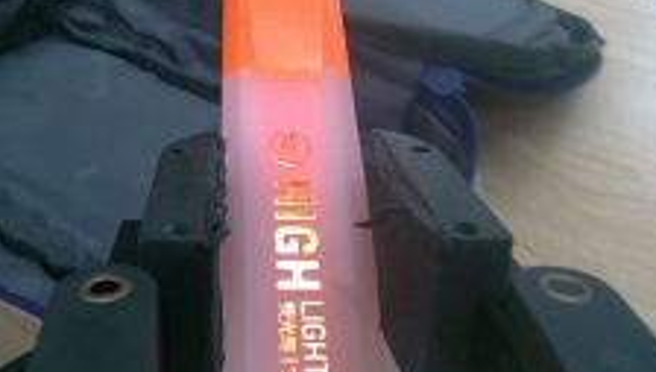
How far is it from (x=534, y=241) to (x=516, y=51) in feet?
0.204

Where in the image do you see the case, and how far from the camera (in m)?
(4, 136), 0.229 m

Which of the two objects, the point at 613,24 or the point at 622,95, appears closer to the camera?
the point at 622,95

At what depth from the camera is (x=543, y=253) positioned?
0.711 feet

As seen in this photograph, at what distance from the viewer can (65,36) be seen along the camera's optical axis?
270 mm

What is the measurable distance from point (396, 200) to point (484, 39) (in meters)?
0.135

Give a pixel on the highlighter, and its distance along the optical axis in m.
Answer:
(285, 19), 0.125 m

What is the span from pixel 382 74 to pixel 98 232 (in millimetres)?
110

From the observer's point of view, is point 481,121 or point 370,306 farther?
point 481,121

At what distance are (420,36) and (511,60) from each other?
0.095ft

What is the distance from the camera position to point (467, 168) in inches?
7.50

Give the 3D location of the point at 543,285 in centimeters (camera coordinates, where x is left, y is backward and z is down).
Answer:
(-2.3, -7.5, 1.1)

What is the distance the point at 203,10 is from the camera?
257 mm

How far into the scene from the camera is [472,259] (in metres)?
0.076

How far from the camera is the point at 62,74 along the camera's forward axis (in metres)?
0.255

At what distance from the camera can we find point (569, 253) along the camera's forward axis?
217 millimetres

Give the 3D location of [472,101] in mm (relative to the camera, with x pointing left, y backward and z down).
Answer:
(-57, -262, -34)

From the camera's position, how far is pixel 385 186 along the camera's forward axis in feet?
0.298

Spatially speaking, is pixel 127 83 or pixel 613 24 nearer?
pixel 127 83
